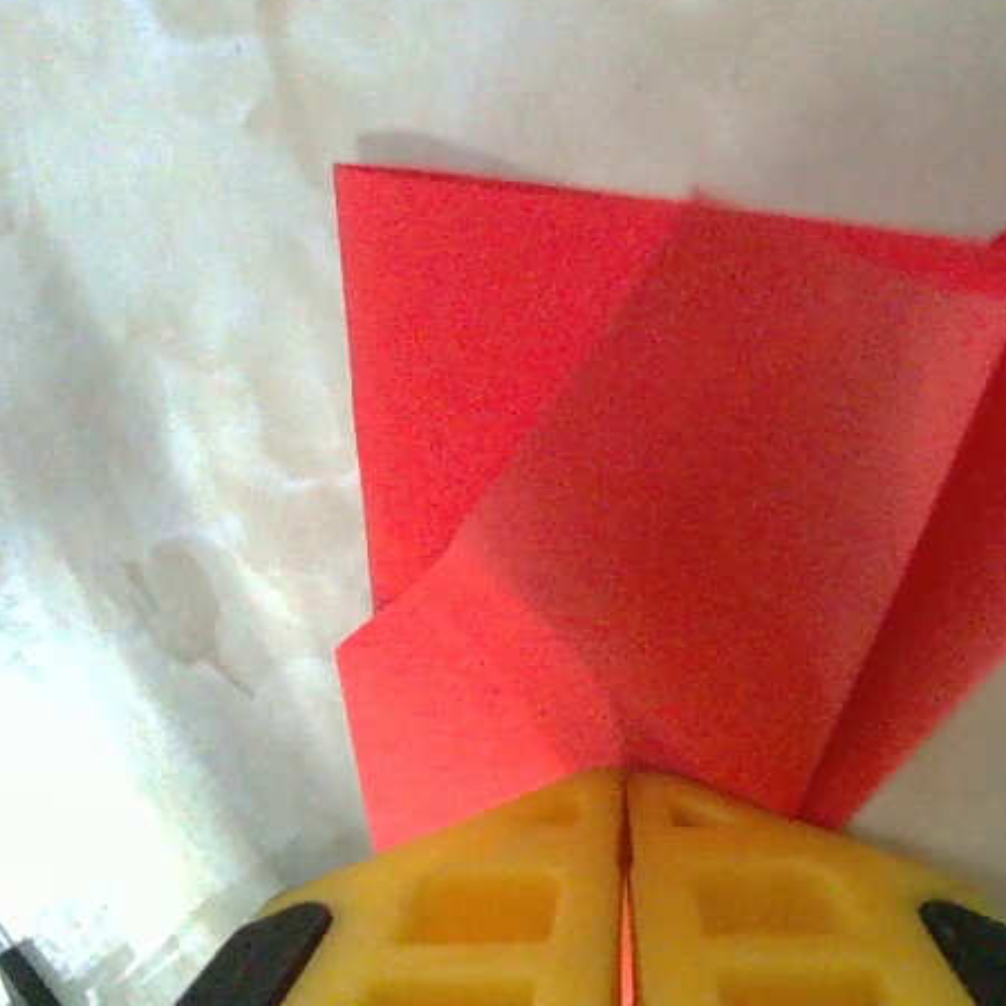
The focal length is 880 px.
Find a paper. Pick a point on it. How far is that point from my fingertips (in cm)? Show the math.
Where the fingertips would meet: pixel (633, 810), depth ≈ 9.3 cm
Paper: pixel (729, 485), depth ≈ 6.9 cm
Ahead = object depth − fingertip depth = 6.9 − 9.3 = -2.4 cm
Right of the fingertips ≈ 0.7 cm
Down from the fingertips ≈ -3.5 cm
Straight-line distance = √(ahead² + right² + down²) = √((-2.4)² + 0.7² + (-3.5)²) = 4.3 cm
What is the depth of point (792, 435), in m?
0.064
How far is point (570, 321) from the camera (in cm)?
7.4
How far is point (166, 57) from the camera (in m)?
0.109
